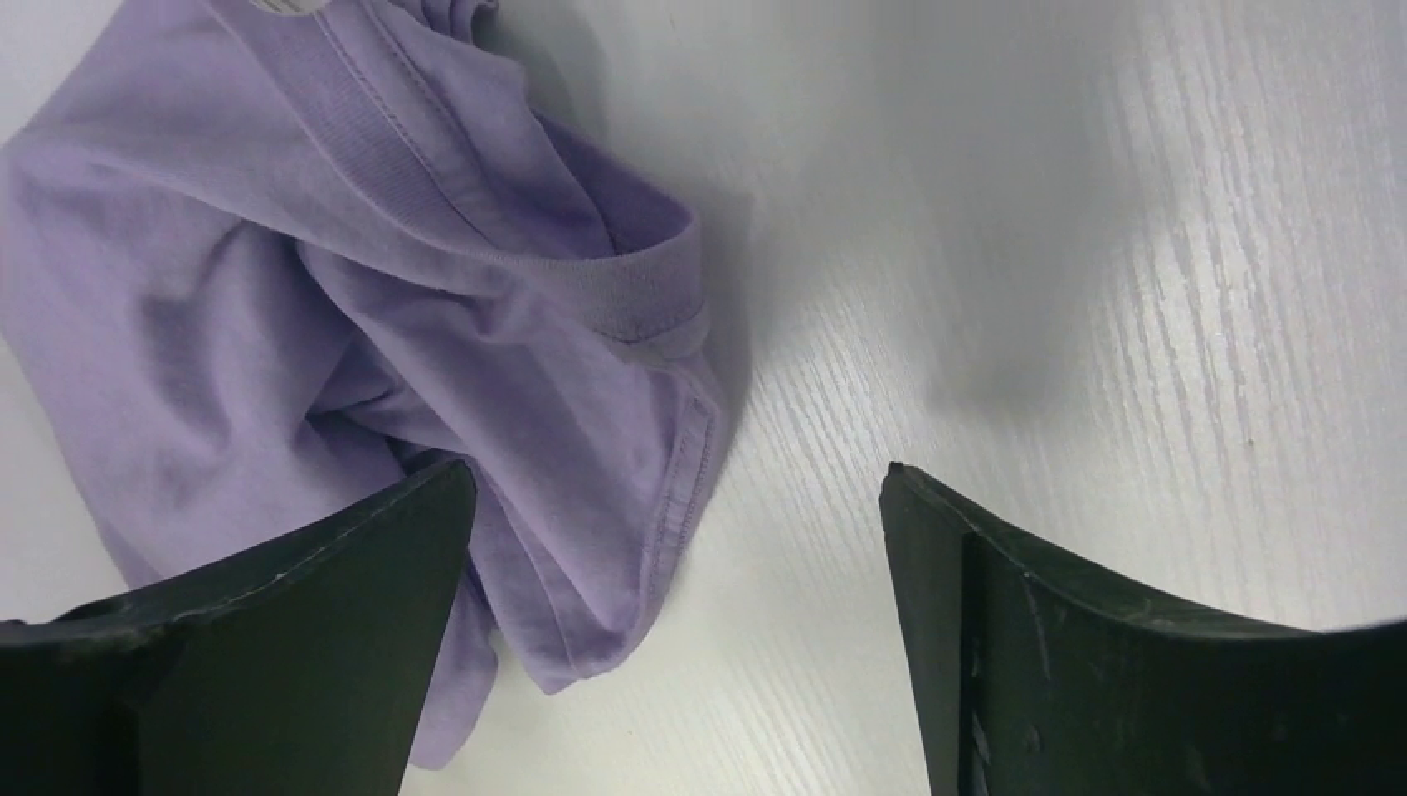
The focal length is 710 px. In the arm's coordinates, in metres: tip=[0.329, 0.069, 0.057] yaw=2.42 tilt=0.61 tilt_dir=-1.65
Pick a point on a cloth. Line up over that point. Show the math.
Cloth: at (349, 281)
Where the gripper would land: (733, 410)
Gap right in the image ≈ -0.084 m
Gap up in the image ≈ 0.035 m
Image right, in the arm's axes = (cos(yaw), sin(yaw)) = (cos(2.42), sin(2.42)) = (-0.751, 0.661)
Image up, in the arm's axes = (-sin(yaw), cos(yaw)) = (-0.661, -0.751)
Move = gap right × image right + gap up × image up = -0.084 × (-0.751, 0.661) + 0.035 × (-0.661, -0.751) = (0.040, -0.082) m
Target = tip + move = (0.329, 0.069) + (0.040, -0.082) = (0.369, -0.013) m
Distance to move = √(0.040² + (-0.082)²) = 0.091 m
Already lined up (within 0.02 m)? 0.091 ≥ 0.02, so no
